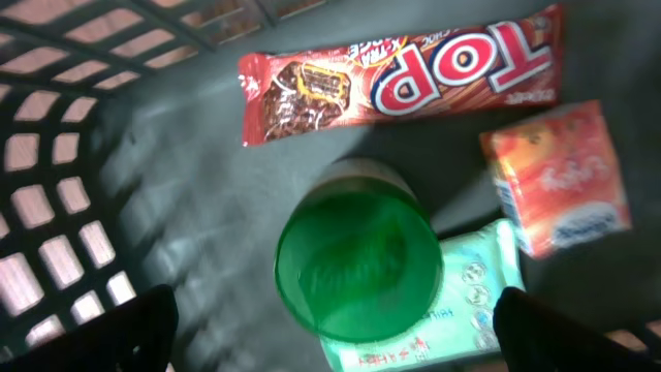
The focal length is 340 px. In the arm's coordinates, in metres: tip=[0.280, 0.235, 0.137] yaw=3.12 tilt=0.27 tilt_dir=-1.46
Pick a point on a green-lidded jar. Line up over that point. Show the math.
Green-lidded jar: pixel (356, 264)
Going straight down, the gripper lands at: (333, 260)
Gap right in the picture: about 0.008 m
Gap up in the picture: about -0.001 m
Picture right, in the arm's axes = (cos(yaw), sin(yaw)) = (cos(3.12), sin(3.12)) = (-1.000, 0.022)
Picture up, in the arm's axes = (-sin(yaw), cos(yaw)) = (-0.022, -1.000)
Move = gap right * picture right + gap up * picture up = 0.008 * (-1.000, 0.022) + (-0.001) * (-0.022, -1.000) = (-0.008, 0.001) m
Goal = tip + move = (0.280, 0.235) + (-0.008, 0.001) = (0.272, 0.236) m
Distance to move = sqrt((-0.008)^2 + 0.001^2) = 0.008 m
Lined up already (within 0.02 m)? 0.008 < 0.02, so yes
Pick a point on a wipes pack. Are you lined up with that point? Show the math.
Wipes pack: pixel (475, 279)
Going straight down, the gripper lands at: (333, 260)
Gap right in the picture: about 0.079 m
Gap up in the picture: about -0.035 m
Picture right, in the arm's axes = (cos(yaw), sin(yaw)) = (cos(3.12), sin(3.12)) = (-1.000, 0.022)
Picture up, in the arm's axes = (-sin(yaw), cos(yaw)) = (-0.022, -1.000)
Move = gap right * picture right + gap up * picture up = 0.079 * (-1.000, 0.022) + (-0.035) * (-0.022, -1.000) = (-0.078, 0.037) m
Goal = tip + move = (0.280, 0.235) + (-0.078, 0.037) = (0.202, 0.272) m
Distance to move = sqrt((-0.078)^2 + 0.037^2) = 0.086 m
Lined up (within 0.02 m)? 0.086 >= 0.02, so no
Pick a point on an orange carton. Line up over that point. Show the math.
Orange carton: pixel (558, 176)
Going straight down, the gripper lands at: (333, 260)
Gap right in the picture: about 0.113 m
Gap up in the picture: about 0.025 m
Picture right, in the arm's axes = (cos(yaw), sin(yaw)) = (cos(3.12), sin(3.12)) = (-1.000, 0.022)
Picture up, in the arm's axes = (-sin(yaw), cos(yaw)) = (-0.022, -1.000)
Move = gap right * picture right + gap up * picture up = 0.113 * (-1.000, 0.022) + 0.025 * (-0.022, -1.000) = (-0.114, -0.023) m
Goal = tip + move = (0.280, 0.235) + (-0.114, -0.023) = (0.166, 0.212) m
Distance to move = sqrt((-0.114)^2 + (-0.023)^2) = 0.116 m
Lined up already (within 0.02 m)? 0.116 >= 0.02, so no
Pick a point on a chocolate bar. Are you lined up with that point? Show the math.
Chocolate bar: pixel (403, 78)
Going straight down, the gripper lands at: (333, 260)
Gap right in the picture: about 0.034 m
Gap up in the picture: about 0.075 m
Picture right, in the arm's axes = (cos(yaw), sin(yaw)) = (cos(3.12), sin(3.12)) = (-1.000, 0.022)
Picture up, in the arm's axes = (-sin(yaw), cos(yaw)) = (-0.022, -1.000)
Move = gap right * picture right + gap up * picture up = 0.034 * (-1.000, 0.022) + 0.075 * (-0.022, -1.000) = (-0.036, -0.074) m
Goal = tip + move = (0.280, 0.235) + (-0.036, -0.074) = (0.244, 0.161) m
Distance to move = sqrt((-0.036)^2 + (-0.074)^2) = 0.082 m
Lined up (within 0.02 m)? 0.082 >= 0.02, so no
